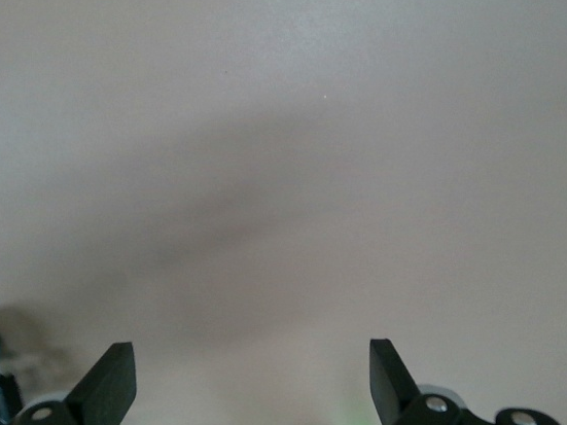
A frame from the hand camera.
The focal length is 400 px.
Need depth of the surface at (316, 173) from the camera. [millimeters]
roughly 505 millimeters
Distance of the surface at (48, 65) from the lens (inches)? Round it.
roughly 18 inches
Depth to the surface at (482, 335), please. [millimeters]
roughly 595 millimeters
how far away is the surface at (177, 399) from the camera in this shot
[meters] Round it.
roughly 0.62 meters
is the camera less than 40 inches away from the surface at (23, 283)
yes
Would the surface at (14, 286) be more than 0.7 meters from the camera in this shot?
no
